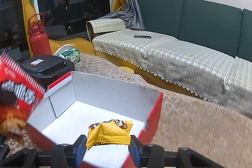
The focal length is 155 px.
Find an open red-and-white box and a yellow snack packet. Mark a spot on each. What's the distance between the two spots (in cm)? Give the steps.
Open red-and-white box: pixel (152, 114), depth ≈ 28.1 cm
Yellow snack packet: pixel (109, 132), depth ≈ 14.3 cm
Difference across the image ≈ 8.3 cm
Depth difference = 28.1 - 14.3 = 13.8 cm
Distance = √(difference across the image² + depth difference²) = √(8.3² + 13.8²) = 16.1 cm
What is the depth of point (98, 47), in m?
1.454
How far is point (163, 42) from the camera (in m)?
1.211
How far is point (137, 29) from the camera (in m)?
1.612
